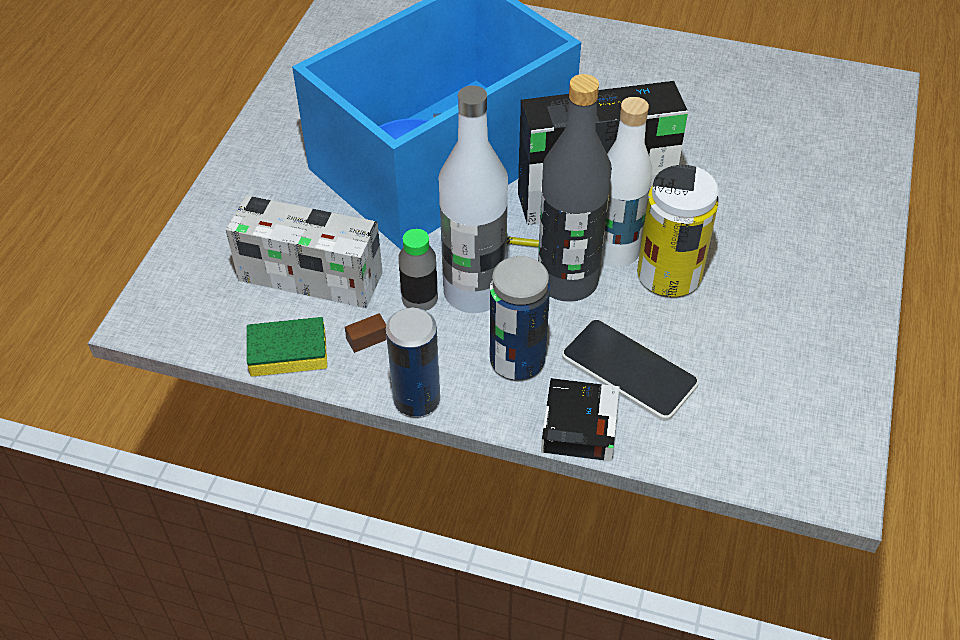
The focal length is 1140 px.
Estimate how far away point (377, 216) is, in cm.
143.1
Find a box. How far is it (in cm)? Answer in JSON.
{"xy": [305, 251], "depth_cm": 131.7}
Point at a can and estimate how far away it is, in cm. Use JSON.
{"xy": [413, 361], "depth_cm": 118.4}
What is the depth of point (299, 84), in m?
1.404
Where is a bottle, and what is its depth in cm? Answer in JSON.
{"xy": [575, 199], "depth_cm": 124.1}
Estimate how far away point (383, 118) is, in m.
1.549
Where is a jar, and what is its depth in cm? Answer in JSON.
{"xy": [677, 230], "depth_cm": 128.4}
